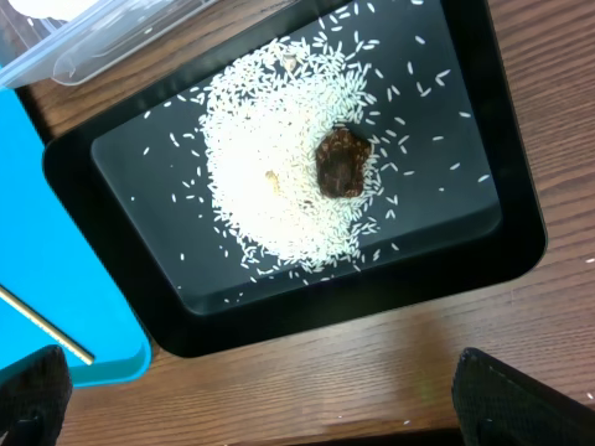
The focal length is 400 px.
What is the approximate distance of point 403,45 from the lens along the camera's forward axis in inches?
9.10

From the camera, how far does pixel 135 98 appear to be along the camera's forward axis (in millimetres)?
258

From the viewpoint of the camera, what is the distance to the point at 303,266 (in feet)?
0.994

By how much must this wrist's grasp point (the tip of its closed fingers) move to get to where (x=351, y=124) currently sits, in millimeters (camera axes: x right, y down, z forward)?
(42, -95, 158)

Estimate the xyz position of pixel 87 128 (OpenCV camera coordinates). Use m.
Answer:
(-0.143, -0.065, 0.260)

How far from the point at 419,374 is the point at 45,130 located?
1.148 feet

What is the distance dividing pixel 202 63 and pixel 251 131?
51 mm

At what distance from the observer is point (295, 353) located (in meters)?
0.345

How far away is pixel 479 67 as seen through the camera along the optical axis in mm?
227

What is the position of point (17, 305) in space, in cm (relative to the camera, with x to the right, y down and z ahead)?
(-26.7, 7.9, 35.9)

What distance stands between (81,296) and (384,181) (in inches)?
11.01

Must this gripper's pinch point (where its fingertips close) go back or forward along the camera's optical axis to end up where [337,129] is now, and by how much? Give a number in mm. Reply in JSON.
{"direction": "forward", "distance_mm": 159}

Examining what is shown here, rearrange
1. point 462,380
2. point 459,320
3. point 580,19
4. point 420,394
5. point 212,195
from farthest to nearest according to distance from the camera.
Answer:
point 420,394 → point 459,320 → point 212,195 → point 580,19 → point 462,380

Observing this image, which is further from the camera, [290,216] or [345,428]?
[345,428]

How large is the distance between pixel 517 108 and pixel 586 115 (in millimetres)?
36

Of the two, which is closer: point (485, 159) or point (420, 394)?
point (485, 159)

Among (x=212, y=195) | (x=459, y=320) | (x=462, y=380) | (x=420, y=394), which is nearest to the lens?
(x=462, y=380)

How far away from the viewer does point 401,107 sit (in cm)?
24.6

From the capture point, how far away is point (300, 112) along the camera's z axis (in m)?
0.253

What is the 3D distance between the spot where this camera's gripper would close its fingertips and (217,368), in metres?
0.296

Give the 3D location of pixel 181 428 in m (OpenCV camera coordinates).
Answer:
(-0.122, 0.215, 0.411)

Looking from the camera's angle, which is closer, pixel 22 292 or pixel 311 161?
pixel 311 161

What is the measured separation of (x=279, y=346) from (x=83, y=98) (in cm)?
24.7

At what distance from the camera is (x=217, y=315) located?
0.331m

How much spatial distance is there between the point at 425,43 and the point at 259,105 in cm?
10.1

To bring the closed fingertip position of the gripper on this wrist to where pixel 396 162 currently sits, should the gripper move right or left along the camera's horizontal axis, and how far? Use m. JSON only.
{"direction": "right", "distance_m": 0.071}

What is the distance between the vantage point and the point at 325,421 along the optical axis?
376mm
